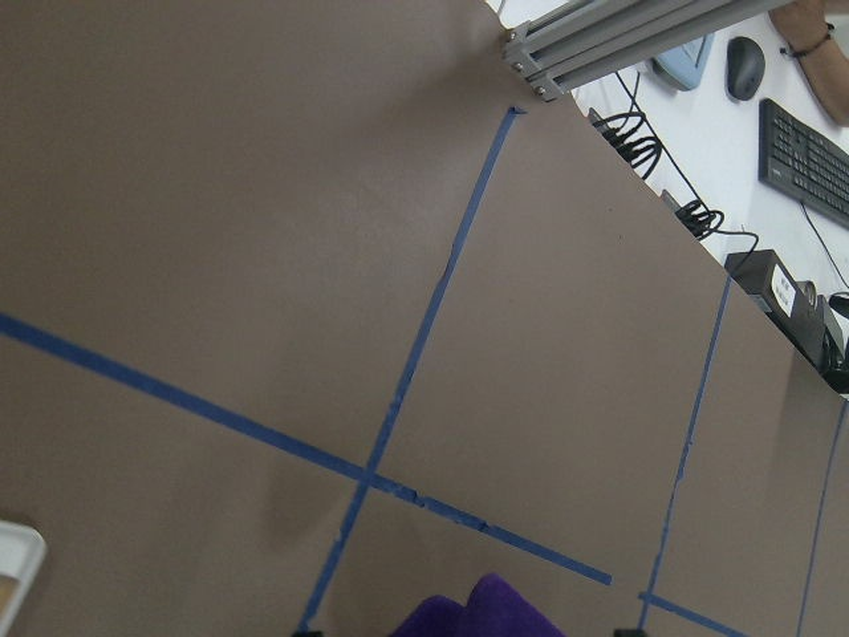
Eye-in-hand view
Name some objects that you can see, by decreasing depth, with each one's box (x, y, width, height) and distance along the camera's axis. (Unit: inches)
1. black keyboard: [759, 100, 90, 126], 44.0 in
2. black computer mouse: [727, 37, 38, 64], 39.8 in
3. black power supply box: [726, 249, 99, 121], 36.7 in
4. white tray: [0, 522, 46, 115], 12.5 in

